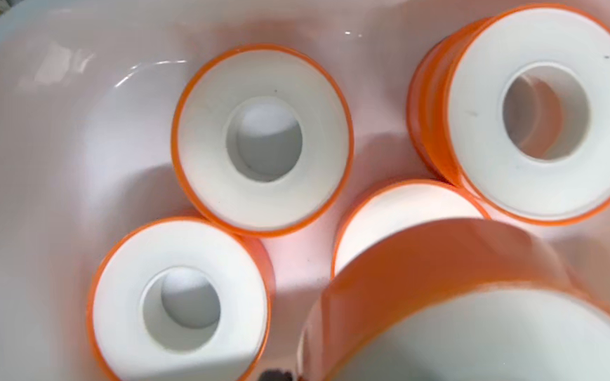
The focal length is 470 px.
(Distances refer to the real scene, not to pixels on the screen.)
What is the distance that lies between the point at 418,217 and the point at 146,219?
12.2cm

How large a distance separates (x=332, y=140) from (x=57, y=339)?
0.412ft

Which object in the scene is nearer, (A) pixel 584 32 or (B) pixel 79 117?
(A) pixel 584 32

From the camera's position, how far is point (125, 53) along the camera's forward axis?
0.656ft

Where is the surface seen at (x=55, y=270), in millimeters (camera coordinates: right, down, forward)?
(-96, 27, 202)

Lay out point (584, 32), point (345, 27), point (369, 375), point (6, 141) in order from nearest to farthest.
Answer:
point (369, 375) < point (584, 32) < point (6, 141) < point (345, 27)

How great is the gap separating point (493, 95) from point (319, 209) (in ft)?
0.264

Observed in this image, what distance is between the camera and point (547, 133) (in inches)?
6.76

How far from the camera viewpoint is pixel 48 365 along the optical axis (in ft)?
0.630

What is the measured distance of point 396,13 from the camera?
0.189 meters

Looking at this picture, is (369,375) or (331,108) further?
(331,108)

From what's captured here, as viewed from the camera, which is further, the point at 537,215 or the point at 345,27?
the point at 345,27

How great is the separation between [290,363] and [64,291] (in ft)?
0.324

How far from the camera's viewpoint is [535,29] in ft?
0.495

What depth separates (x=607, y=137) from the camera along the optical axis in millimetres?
154

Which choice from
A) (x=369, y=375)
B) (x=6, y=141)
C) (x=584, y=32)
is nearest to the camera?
(x=369, y=375)

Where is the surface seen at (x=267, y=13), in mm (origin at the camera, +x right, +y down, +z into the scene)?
(-14, -66, 181)

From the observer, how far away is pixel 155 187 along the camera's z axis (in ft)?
0.733

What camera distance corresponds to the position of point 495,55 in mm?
154

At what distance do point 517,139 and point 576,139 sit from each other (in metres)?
0.028

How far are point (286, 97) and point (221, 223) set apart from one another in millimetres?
54

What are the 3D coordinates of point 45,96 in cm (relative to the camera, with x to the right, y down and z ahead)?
(-9.8, -3.5, 18.9)

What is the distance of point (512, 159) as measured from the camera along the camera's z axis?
0.159 meters
